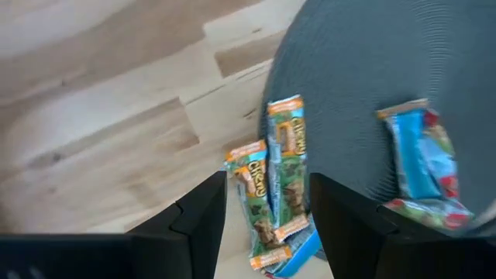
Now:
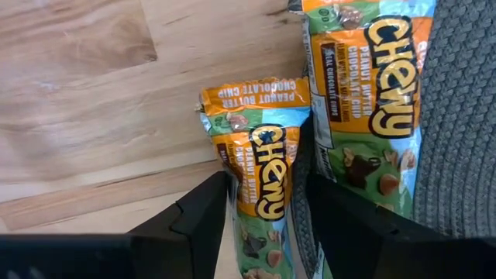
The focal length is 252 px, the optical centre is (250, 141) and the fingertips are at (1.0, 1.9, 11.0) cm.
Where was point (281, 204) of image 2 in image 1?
[264, 189]
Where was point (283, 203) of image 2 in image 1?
[264, 189]
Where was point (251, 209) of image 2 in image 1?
[253, 194]
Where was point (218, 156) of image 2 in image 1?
[235, 178]
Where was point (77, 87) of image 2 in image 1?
[163, 161]
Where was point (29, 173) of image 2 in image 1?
[140, 206]
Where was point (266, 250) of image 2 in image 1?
[262, 210]
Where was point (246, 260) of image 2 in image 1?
[254, 217]
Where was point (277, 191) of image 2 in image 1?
[261, 185]
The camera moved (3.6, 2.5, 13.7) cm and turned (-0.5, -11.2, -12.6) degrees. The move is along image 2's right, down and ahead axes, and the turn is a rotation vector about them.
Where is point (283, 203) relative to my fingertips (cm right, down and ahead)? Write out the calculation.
In image 1: (264, 189)
Lens distortion: small, but the point shifts too little to triangulate reliably
Estimated depth: about 9.3 cm
Right of the camera = (x - centre x) * depth / focal length = (283 - 250) * 9.3 / 252 = 1.2 cm
Down from the camera = (y - centre y) * depth / focal length = (203 - 141) * 9.3 / 252 = 2.3 cm
Offset = (right, down, depth) - fingertips = (1.2, 2.3, 9.3) - (1.0, 1.9, 11.0) = (0.2, 0.4, -1.7) cm
Between the fingers? yes
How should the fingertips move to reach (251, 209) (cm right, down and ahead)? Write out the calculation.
In image 1: (253, 194)
Lens distortion: small
Corrected for the turn = (253, 194) rotated by (0.5, 11.2, 12.6) degrees = (291, 197)
Shift in x = 291 - 251 = 40 px
Pixels from centre = 291 - 250 = 41 px
Depth = (focal length * move right - pixels from centre * move ahead) / shift = (252 * 3.6 - 41 * 13.7) / 40 = (907.2 - 561.7) / 40 = 345.5 / 40 = 8.6 cm
Right of the camera = (x - centre x) * depth / focal length = (251 - 250) * 8.6 / 252 = 0.0 cm
Down from the camera = (y - centre y) * depth / focal length = (209 - 141) * 8.6 / 252 = 2.3 cm
Offset = (right, down, depth) - fingertips = (0.0, 2.3, 8.6) - (1.0, 1.9, 11.0) = (-1.0, 0.4, -2.4) cm
Between the fingers? yes
